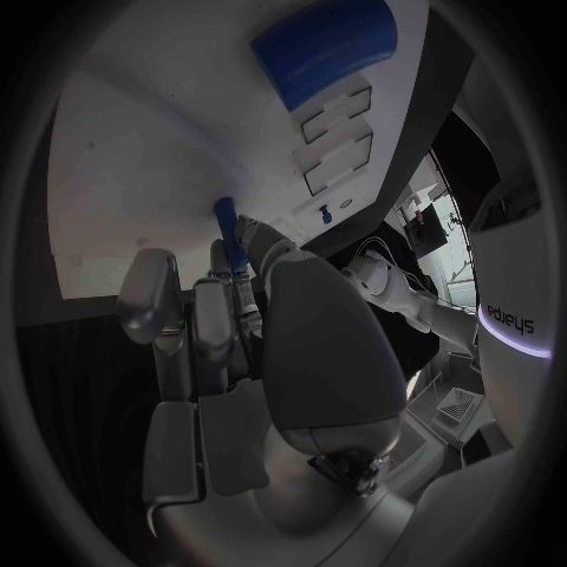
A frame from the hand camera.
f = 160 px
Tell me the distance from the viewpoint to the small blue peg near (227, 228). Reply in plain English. About 11 cm from the camera.
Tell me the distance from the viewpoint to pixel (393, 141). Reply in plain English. About 13 cm from the camera.
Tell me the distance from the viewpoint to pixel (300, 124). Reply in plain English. About 8 cm from the camera.
